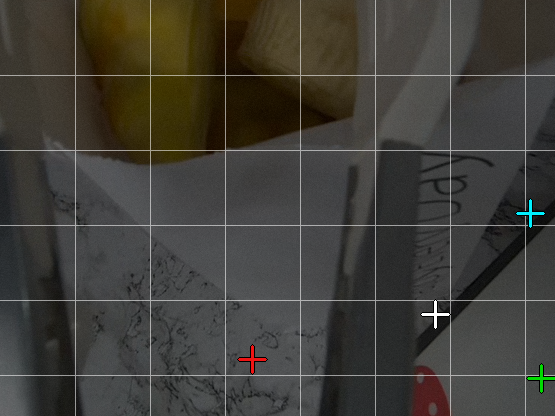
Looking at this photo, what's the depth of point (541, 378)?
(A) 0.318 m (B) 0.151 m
(A) 0.318 m
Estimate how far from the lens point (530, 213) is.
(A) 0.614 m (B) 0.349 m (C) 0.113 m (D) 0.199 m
(B) 0.349 m
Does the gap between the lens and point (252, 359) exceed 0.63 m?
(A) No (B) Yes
(A) No
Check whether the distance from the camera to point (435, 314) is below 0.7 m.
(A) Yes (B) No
(A) Yes
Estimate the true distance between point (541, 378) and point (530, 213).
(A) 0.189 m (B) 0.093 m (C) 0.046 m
(B) 0.093 m
